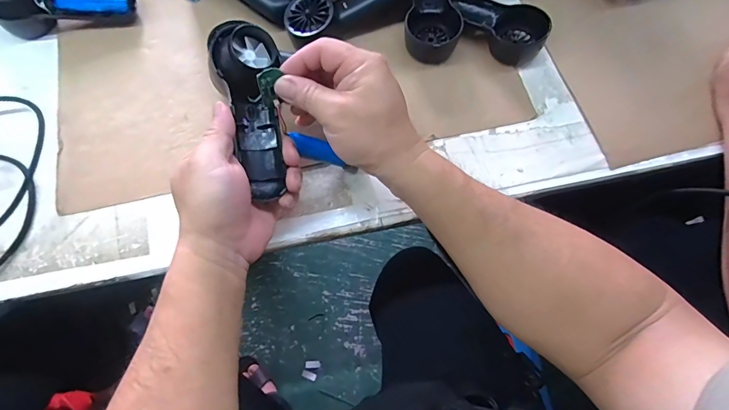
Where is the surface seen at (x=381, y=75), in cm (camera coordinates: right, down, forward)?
(1.3, -10.2, 31.4)

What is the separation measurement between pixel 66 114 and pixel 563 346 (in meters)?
0.539

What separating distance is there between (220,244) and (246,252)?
2.8 centimetres

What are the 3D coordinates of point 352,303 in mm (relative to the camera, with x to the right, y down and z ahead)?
(-35, 274, 1085)

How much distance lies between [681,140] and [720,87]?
6.3cm

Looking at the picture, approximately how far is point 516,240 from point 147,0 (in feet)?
1.634

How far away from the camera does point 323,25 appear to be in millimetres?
429

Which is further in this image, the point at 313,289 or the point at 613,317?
the point at 313,289

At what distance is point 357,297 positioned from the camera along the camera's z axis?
1092 mm

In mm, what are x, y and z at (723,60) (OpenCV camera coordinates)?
(401, -161, 458)

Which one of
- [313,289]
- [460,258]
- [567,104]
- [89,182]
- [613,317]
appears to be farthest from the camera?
[313,289]

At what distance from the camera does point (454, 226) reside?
1.085 feet

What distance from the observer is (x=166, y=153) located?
413mm

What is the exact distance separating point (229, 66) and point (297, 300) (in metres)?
0.839

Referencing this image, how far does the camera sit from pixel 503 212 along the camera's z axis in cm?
31.9

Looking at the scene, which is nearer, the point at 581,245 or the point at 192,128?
the point at 581,245

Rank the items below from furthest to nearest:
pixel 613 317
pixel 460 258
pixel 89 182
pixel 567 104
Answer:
pixel 567 104 > pixel 89 182 > pixel 460 258 > pixel 613 317

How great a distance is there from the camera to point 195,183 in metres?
0.291

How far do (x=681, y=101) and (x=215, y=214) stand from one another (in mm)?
512

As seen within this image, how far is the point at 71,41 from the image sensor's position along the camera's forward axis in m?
0.456

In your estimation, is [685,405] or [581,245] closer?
[685,405]

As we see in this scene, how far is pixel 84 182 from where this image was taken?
0.398 metres

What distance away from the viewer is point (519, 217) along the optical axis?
317mm
